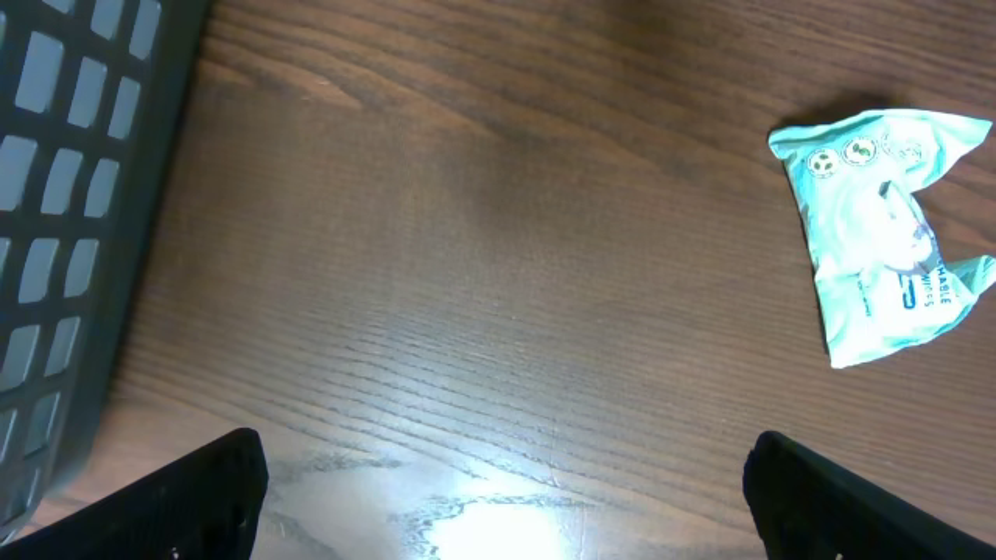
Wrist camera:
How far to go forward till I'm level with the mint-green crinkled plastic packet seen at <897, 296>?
Approximately 16.0 centimeters.
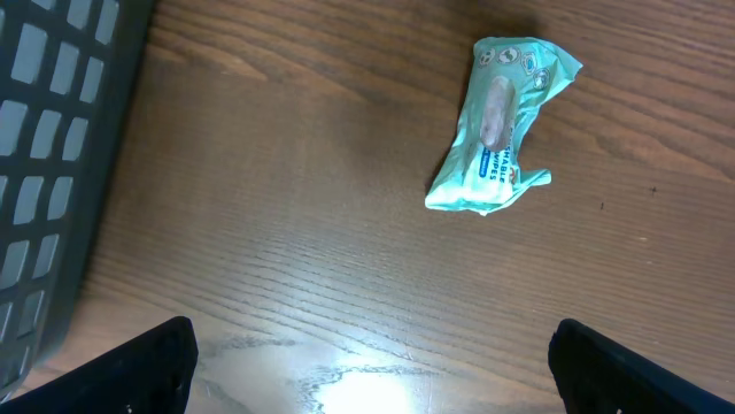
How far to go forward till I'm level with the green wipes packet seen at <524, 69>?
Approximately 16.6 centimeters.
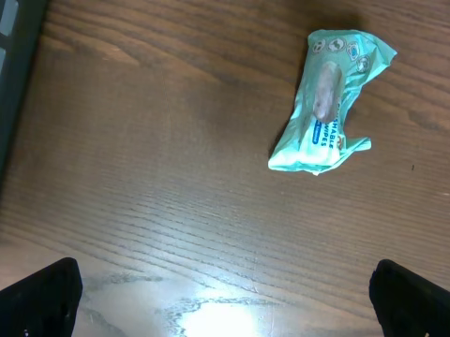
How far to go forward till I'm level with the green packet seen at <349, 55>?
Approximately 16.6 centimeters.
